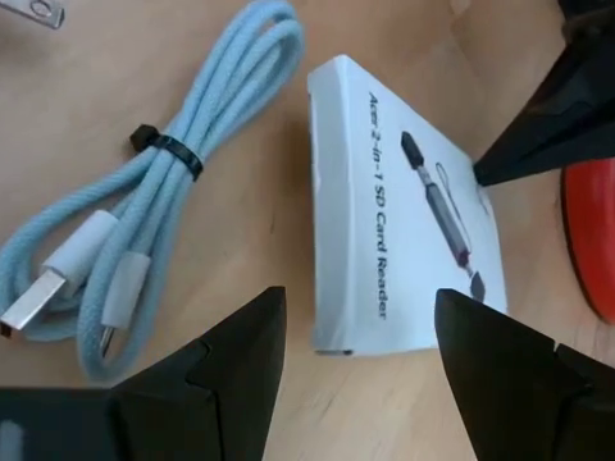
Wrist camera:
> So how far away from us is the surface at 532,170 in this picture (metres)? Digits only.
0.194
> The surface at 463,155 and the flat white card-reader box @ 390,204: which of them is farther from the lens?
surface at 463,155
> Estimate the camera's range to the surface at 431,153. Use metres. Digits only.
0.162
